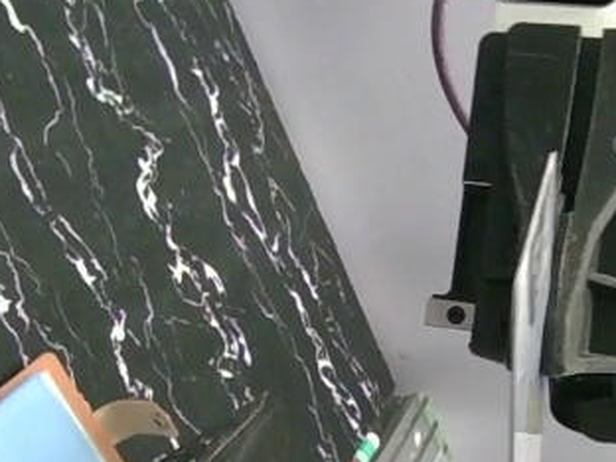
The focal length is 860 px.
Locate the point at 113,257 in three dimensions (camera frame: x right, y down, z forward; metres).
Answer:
(-0.112, 0.017, 0.535)

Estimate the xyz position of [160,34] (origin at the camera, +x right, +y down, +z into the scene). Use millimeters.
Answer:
(-103, -143, 674)

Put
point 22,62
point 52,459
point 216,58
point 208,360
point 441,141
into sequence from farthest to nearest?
point 441,141 → point 216,58 → point 208,360 → point 22,62 → point 52,459

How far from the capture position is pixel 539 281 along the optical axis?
191 millimetres

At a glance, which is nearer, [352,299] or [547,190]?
[547,190]

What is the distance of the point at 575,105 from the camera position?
0.787 ft

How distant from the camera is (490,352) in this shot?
23.8cm

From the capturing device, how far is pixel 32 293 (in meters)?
0.471

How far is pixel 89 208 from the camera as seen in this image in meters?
0.535

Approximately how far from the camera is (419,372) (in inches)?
34.34

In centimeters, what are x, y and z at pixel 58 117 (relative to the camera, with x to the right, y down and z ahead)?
(-14.1, -6.4, 53.8)

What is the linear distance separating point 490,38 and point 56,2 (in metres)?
0.378

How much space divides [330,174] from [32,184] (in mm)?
374

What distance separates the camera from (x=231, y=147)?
2.327 ft

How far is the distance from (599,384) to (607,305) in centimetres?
13.3

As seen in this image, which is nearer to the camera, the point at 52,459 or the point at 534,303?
the point at 534,303

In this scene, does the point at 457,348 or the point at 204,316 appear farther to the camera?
the point at 457,348

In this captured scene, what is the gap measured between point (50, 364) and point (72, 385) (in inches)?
0.63

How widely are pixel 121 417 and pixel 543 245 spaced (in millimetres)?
331

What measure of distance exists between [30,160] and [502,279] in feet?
1.094

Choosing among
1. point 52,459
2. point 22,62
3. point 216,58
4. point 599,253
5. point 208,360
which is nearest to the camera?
point 599,253

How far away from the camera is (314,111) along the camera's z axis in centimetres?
83.1

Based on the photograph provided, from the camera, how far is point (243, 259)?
26.24 inches
